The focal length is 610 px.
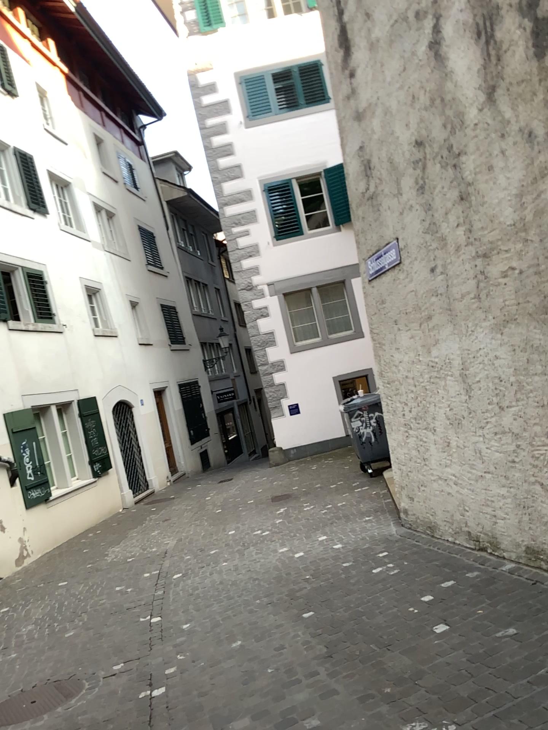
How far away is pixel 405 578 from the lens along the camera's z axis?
4582mm

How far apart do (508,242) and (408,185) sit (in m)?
1.42

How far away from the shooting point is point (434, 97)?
13.4ft

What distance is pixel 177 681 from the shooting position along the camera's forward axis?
408 centimetres

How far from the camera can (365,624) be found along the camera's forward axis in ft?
13.0

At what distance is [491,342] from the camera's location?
3.95 meters

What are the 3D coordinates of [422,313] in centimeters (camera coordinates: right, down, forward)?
(123, -36, 498)

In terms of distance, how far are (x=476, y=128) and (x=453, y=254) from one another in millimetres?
885

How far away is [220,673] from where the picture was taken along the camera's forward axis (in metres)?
4.00

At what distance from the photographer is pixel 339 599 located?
15.2ft

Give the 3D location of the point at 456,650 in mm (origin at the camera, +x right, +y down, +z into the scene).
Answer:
(972, 1550, 3201)

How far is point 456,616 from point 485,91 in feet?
10.1

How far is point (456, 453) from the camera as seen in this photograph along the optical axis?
4727 millimetres

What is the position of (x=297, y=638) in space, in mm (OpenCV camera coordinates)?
(166, 1927, 4141)

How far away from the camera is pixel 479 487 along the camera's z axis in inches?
176
